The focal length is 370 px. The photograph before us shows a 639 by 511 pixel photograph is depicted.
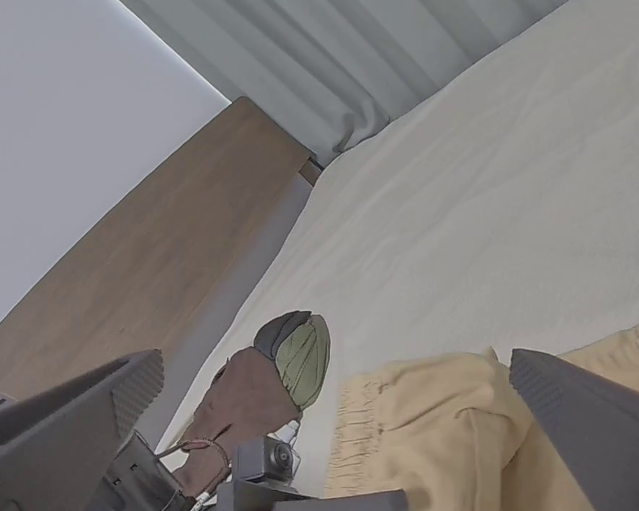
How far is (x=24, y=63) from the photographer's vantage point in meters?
1.008

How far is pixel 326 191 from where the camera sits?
126.2cm

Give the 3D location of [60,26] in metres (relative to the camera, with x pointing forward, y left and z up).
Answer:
(1.105, 1.035, 0.832)

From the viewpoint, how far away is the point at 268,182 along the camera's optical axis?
54.85 inches

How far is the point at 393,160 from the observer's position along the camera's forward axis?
99.0 centimetres

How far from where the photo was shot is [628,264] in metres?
0.290

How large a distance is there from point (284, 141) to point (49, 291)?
1.007 metres

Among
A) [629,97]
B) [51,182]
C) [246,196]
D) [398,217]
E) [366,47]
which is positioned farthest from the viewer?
[246,196]

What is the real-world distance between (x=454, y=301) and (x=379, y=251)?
0.262 metres

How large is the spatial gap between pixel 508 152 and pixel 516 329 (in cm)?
34.3

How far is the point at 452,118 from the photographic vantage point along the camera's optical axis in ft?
2.820

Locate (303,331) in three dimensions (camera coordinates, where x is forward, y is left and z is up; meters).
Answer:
(0.673, 0.028, -0.135)

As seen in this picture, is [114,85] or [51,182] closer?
[51,182]

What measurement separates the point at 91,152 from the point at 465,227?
115.6 centimetres

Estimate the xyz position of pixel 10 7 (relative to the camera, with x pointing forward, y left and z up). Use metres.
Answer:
(0.987, 1.230, 0.875)

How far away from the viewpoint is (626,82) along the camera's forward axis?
0.405 metres

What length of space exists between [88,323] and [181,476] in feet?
1.734

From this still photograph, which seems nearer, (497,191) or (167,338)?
(497,191)

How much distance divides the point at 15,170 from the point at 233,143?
0.759 meters

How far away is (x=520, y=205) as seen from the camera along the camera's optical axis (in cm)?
47.1

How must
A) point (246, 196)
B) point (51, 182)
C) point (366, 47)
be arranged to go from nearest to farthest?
point (51, 182)
point (366, 47)
point (246, 196)

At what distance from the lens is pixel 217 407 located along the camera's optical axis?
66.8 cm
